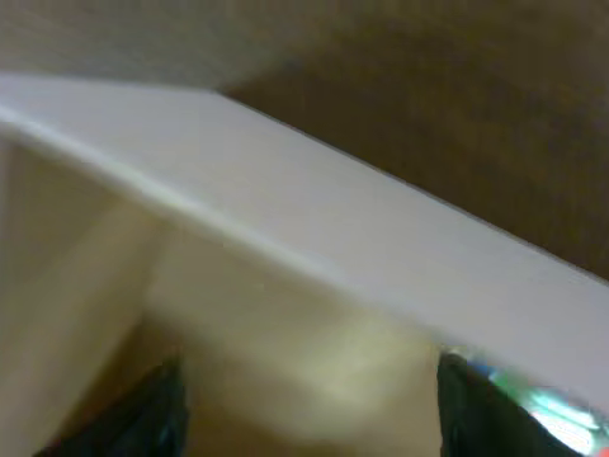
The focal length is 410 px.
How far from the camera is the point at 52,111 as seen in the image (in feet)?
0.237

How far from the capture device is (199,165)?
7.8 centimetres

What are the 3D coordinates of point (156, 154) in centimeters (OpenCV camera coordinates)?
(-2.7, -1.3, 7.4)

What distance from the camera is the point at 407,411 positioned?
0.181m

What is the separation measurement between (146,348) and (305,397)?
82 mm

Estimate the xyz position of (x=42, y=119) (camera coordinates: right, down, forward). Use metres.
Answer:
(-0.043, -0.018, 0.066)

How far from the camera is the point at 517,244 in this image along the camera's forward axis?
0.145 meters

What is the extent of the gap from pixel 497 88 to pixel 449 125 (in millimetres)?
19

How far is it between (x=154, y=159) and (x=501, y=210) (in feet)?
0.411

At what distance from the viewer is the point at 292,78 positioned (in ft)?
0.502

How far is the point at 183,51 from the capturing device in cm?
16.0

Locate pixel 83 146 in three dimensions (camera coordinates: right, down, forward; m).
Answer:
(-0.035, -0.013, 0.064)

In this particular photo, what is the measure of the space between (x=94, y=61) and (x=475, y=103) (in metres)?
0.151

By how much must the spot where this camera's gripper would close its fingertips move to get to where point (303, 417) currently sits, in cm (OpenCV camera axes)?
(0.1, 5.4, 9.9)

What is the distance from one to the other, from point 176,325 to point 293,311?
0.195 feet

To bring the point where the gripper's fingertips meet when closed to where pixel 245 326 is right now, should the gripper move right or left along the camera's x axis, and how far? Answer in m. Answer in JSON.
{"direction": "left", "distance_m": 0.026}

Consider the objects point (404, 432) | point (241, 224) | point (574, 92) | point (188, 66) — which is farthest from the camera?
point (404, 432)

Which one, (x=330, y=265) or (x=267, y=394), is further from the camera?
(x=267, y=394)

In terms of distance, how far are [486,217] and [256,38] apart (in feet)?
0.353

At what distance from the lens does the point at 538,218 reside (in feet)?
0.484

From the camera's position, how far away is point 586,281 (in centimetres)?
13.9

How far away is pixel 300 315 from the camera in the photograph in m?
0.179

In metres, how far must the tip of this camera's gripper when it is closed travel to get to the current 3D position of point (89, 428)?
0.045

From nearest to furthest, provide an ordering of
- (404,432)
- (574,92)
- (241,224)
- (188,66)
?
(241,224) → (574,92) → (188,66) → (404,432)

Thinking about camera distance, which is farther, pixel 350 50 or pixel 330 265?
pixel 350 50

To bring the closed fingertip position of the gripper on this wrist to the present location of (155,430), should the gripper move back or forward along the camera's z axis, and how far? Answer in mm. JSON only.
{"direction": "back", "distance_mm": 17}

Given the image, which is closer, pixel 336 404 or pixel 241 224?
pixel 241 224
